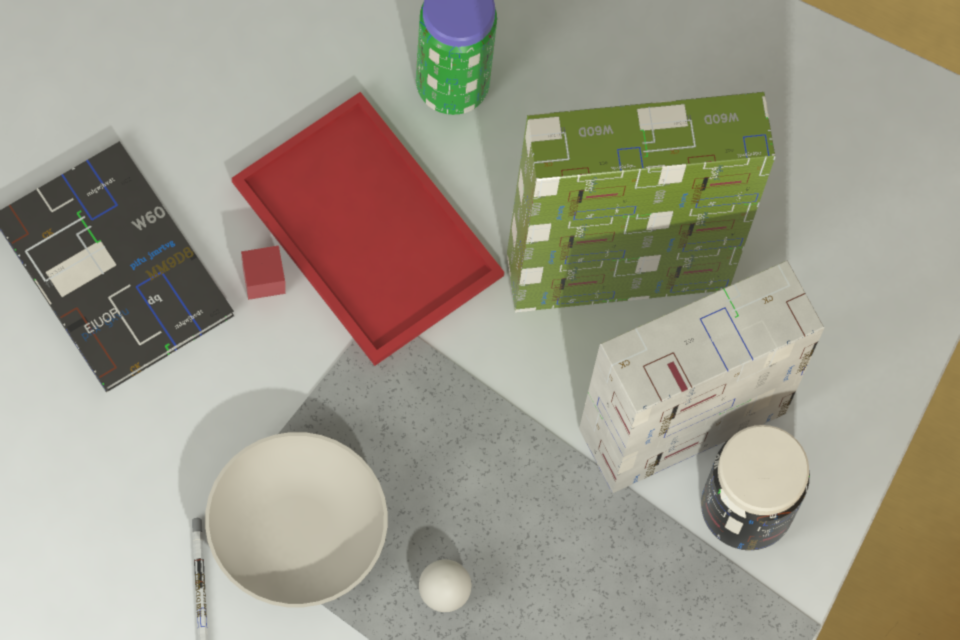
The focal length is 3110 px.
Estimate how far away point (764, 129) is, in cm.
238.0
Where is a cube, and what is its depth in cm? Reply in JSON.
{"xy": [263, 272], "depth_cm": 260.4}
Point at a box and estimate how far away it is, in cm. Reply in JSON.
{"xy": [698, 375], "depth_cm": 239.1}
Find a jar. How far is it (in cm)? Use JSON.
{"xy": [755, 487], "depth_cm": 247.5}
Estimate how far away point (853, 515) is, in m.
2.590
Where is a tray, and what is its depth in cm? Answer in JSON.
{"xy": [367, 228], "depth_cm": 265.1}
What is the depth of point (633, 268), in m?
2.570
